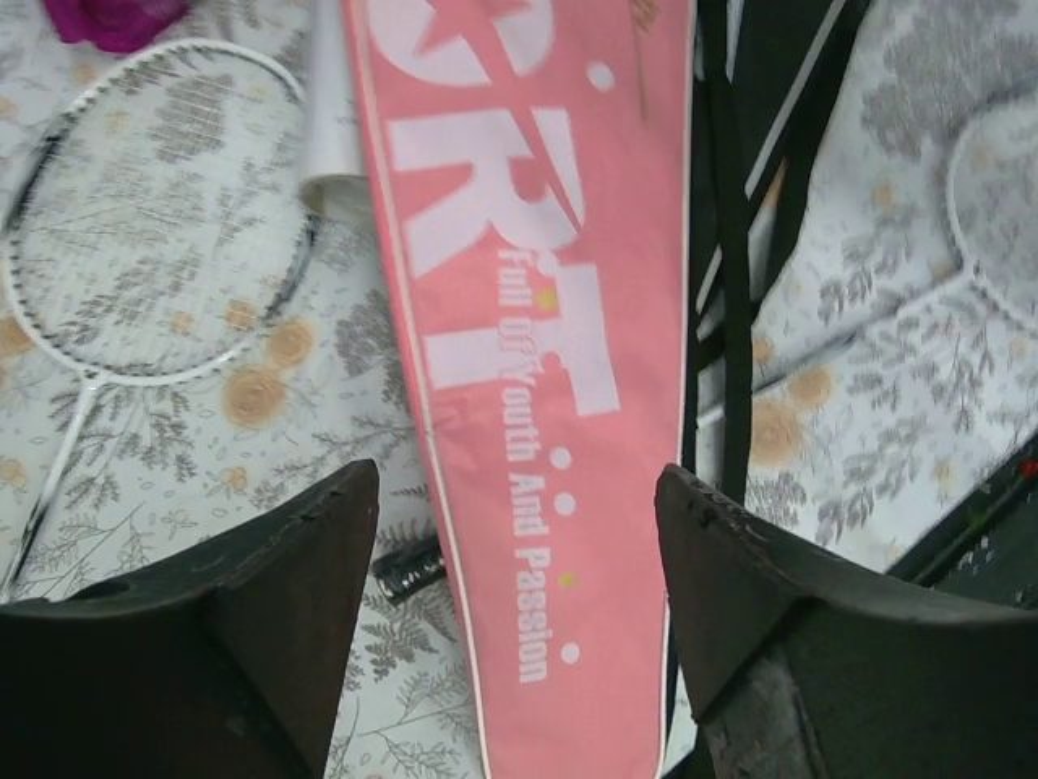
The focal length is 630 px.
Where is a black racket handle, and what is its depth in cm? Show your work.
Position in the image: (416, 567)
Endpoints: (401, 549), (422, 589)
Span in the image = sqrt((422 - 401)**2 + (589 - 549)**2) = 45 px
True span ~ 2.6 cm
Depth = focal length * true span / span in the image = 630 * 2.6 / 45 = 36.4 cm
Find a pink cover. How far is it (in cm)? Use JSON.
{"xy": [527, 120], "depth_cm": 34.4}
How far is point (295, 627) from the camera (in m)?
0.096
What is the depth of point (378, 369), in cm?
40.2
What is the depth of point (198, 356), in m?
0.402
